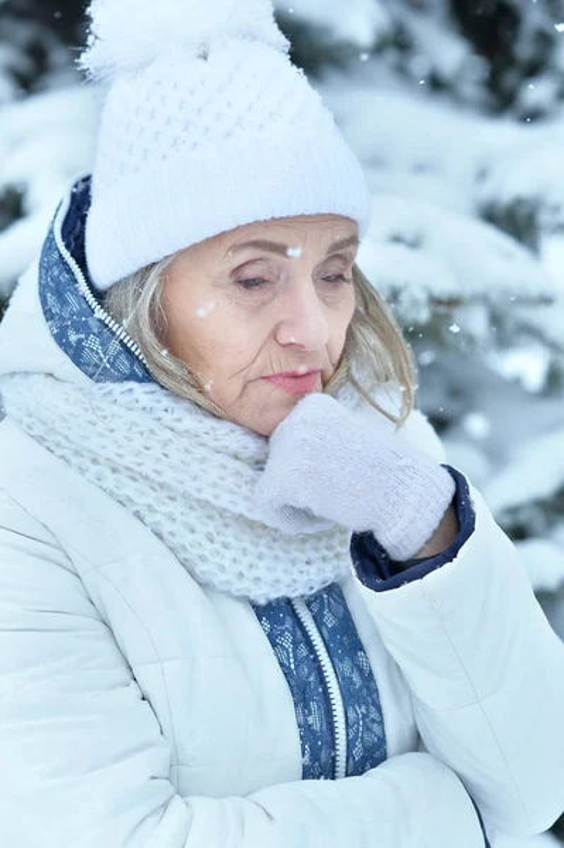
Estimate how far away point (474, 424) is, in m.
1.936
